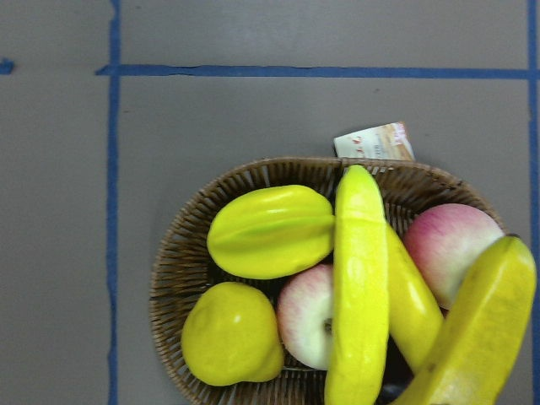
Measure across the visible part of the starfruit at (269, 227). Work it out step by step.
Physical span ~ 7.2 cm
Edge pixels: (263, 188), (278, 277)
Span in pixels = sqrt((278 - 263)**2 + (277 - 188)**2) = 90 px
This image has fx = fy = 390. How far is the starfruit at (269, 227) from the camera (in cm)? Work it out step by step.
Depth = focal length * physical span / span in pixels = 390 * 7.2 / 90 = 31.2 cm
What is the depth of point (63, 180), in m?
0.349
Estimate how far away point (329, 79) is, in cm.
37.0
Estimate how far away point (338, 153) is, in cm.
36.4
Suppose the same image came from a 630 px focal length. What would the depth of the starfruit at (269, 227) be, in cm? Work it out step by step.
Depth = focal length * physical span / span in pixels = 630 * 7.2 / 90 = 50.4 cm
